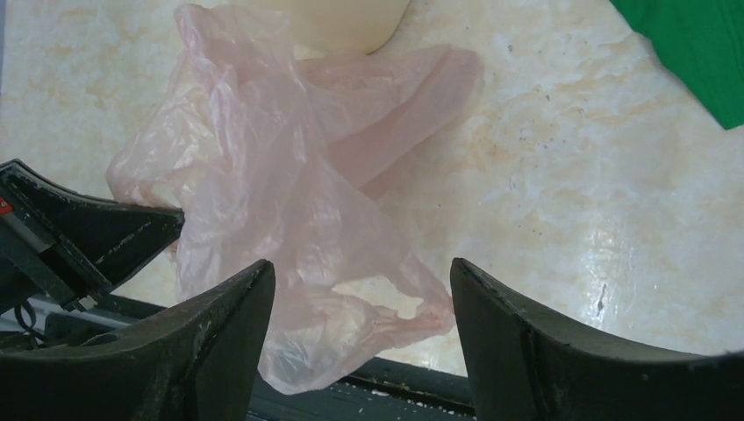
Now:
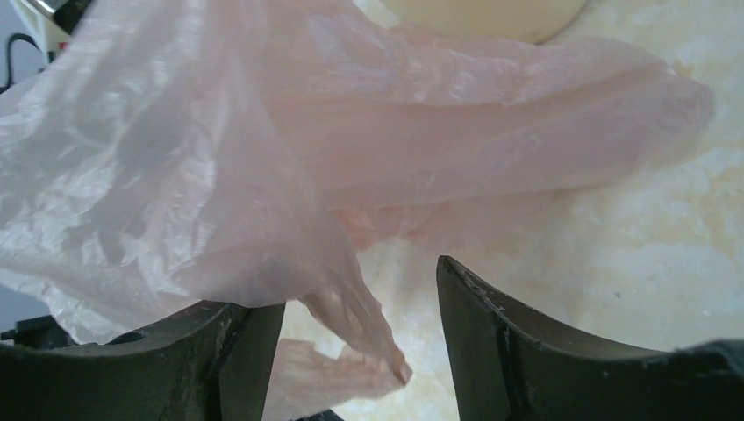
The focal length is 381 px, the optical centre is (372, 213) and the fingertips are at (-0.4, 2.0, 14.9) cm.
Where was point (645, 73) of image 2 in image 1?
[446, 56]
